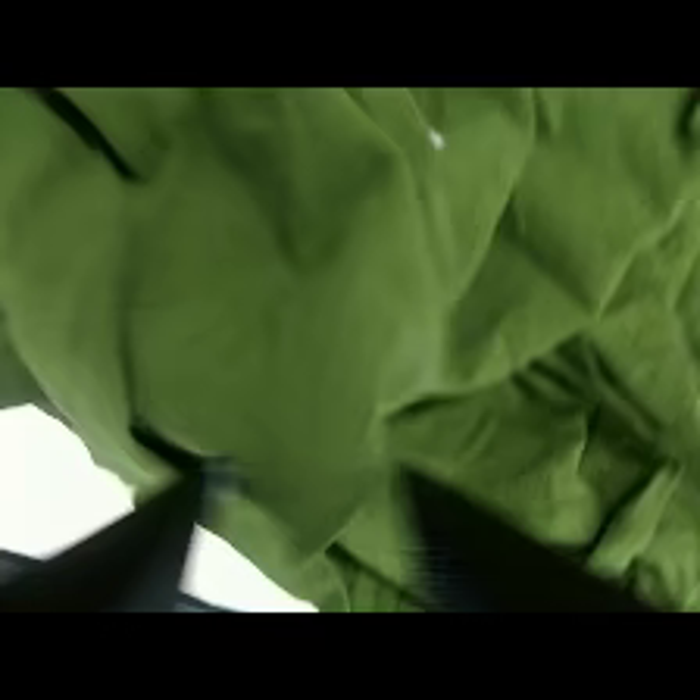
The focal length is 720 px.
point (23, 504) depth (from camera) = 29.1 cm
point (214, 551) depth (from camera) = 30.6 cm
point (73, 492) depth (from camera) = 29.3 cm
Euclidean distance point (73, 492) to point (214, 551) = 6.3 cm
